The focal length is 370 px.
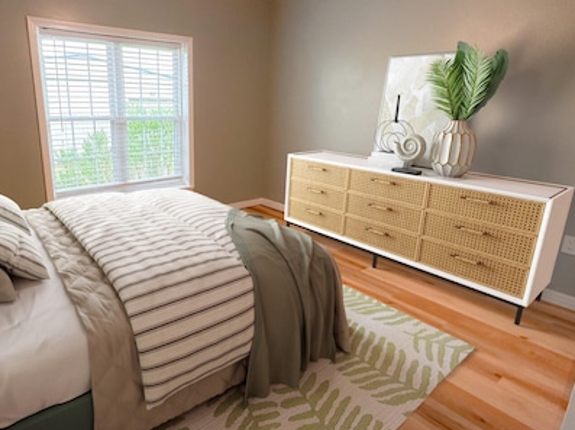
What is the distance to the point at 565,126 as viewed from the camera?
2525 millimetres

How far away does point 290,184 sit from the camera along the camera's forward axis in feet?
11.6

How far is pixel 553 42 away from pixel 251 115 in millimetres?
2613

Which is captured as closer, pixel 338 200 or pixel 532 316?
pixel 532 316

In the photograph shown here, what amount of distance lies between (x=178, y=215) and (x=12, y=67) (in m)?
1.85

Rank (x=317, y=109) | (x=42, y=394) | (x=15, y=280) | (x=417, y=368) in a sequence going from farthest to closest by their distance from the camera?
(x=317, y=109)
(x=417, y=368)
(x=15, y=280)
(x=42, y=394)

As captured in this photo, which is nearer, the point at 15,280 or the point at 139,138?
the point at 15,280

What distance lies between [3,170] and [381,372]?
295 cm

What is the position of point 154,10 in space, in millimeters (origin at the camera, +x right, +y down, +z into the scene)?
(-1210, -1838, 3041)

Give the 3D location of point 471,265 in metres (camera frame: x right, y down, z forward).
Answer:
(1.13, 0.31, 2.58)

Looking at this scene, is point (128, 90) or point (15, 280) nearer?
point (15, 280)

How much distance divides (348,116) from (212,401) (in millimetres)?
2755

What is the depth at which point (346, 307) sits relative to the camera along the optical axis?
8.15 feet

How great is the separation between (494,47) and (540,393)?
2104mm

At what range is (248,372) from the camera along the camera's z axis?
1612 millimetres

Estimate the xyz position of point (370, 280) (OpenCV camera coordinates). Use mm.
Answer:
(570, 469, 2883)

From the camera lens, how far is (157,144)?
3512mm

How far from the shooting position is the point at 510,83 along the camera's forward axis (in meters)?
2.64

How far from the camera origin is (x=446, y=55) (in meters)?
2.87

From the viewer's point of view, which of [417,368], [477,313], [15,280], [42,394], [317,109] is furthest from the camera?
[317,109]

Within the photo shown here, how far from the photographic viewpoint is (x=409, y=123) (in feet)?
10.2

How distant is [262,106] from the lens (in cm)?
420

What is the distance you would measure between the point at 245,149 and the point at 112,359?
3265 mm
